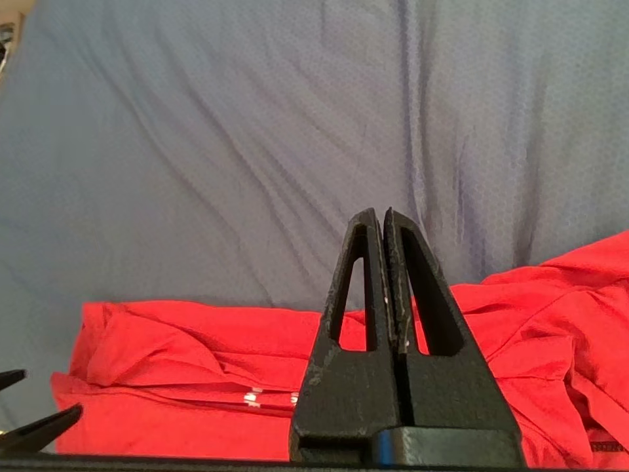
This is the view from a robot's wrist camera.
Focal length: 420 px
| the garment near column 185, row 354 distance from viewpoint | 0.42 meters. |
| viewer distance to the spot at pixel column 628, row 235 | 0.33 meters. |
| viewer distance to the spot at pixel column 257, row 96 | 0.50 meters. |
